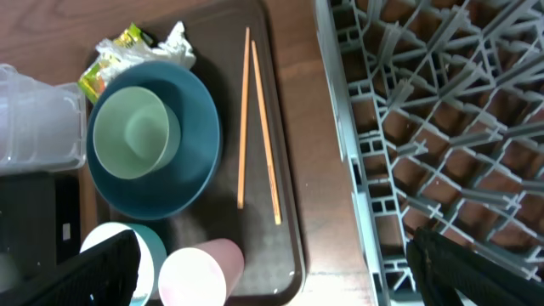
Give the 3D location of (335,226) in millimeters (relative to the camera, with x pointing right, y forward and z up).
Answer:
(78, 325, -88)

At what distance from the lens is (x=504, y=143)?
0.274 meters

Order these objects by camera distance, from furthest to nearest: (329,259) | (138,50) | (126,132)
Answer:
(126,132), (138,50), (329,259)

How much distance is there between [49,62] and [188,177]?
1.124 feet

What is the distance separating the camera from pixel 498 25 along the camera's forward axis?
10.15 inches

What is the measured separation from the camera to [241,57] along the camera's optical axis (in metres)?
0.372

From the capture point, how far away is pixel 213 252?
292 mm

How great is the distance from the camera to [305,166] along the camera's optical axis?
0.339 meters

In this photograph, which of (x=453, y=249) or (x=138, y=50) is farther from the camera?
(x=138, y=50)

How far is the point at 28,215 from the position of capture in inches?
18.10

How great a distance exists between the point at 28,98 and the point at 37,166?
0.097 metres

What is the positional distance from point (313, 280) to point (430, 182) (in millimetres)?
175

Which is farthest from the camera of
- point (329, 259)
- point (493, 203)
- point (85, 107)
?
point (85, 107)

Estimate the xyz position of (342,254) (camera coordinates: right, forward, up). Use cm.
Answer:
(8.6, 32.1, -12.0)

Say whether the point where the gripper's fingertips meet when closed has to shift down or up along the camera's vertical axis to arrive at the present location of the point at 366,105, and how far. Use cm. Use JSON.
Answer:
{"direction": "up", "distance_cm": 8.8}

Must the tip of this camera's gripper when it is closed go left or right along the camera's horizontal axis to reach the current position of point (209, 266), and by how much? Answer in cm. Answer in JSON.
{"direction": "left", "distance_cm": 6.0}

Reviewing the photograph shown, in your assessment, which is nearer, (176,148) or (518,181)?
(518,181)

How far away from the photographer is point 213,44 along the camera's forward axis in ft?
1.265

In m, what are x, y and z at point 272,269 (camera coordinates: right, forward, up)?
(0.004, 0.342, -0.146)

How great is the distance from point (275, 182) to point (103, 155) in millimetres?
232

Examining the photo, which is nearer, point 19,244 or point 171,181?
point 171,181

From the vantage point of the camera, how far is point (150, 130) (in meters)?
0.401

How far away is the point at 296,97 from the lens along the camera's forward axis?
0.350m

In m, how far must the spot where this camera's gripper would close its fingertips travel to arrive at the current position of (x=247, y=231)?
0.268

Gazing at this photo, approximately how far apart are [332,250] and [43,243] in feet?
1.516

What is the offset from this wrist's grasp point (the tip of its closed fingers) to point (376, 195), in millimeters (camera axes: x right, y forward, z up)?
(120, 213, -14)

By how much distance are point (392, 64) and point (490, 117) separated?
0.365ft
